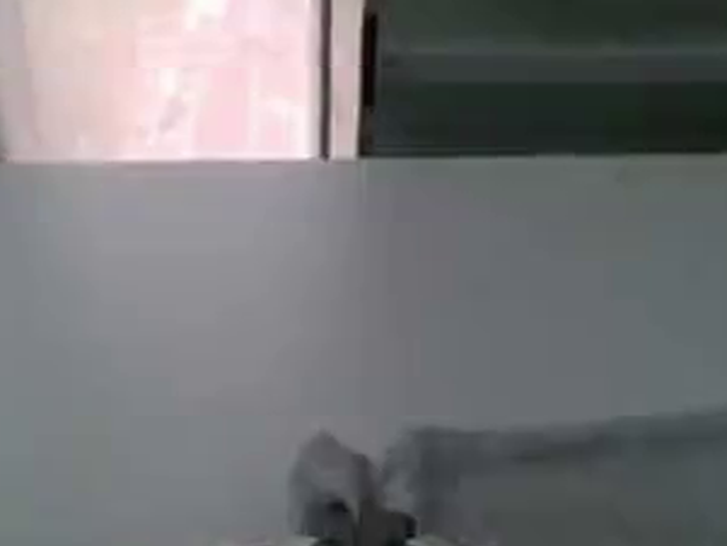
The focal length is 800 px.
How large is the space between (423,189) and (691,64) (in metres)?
0.702

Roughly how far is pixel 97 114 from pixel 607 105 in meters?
0.956

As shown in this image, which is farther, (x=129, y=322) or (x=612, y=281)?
(x=612, y=281)

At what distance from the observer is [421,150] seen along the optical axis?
4.609 ft

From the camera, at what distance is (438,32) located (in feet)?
3.446

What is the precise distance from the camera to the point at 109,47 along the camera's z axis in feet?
4.979

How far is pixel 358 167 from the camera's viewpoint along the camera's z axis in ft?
1.537

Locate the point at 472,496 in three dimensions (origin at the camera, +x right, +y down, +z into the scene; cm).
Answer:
(3.2, 6.6, 23.4)

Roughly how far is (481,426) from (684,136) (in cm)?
133.1

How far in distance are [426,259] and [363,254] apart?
0.029 metres

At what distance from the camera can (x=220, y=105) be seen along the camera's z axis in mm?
1580

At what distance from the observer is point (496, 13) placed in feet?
3.771

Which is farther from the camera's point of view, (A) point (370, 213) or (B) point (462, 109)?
(B) point (462, 109)

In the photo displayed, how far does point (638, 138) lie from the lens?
144.8 centimetres

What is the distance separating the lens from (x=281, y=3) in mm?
1497

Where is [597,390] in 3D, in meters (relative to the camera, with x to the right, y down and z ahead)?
(0.082, 0.042, 0.284)

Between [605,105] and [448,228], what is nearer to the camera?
[448,228]

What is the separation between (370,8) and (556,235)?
53.0cm

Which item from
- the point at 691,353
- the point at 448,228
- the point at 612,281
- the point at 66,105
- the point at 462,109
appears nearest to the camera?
the point at 691,353

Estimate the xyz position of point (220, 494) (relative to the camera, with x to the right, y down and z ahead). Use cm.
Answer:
(-4.2, 6.5, 23.0)

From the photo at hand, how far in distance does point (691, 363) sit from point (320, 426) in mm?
143

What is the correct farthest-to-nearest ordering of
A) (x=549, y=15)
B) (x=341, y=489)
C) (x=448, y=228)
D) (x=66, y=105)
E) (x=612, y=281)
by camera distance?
1. (x=66, y=105)
2. (x=549, y=15)
3. (x=448, y=228)
4. (x=612, y=281)
5. (x=341, y=489)

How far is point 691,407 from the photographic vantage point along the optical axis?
0.277m
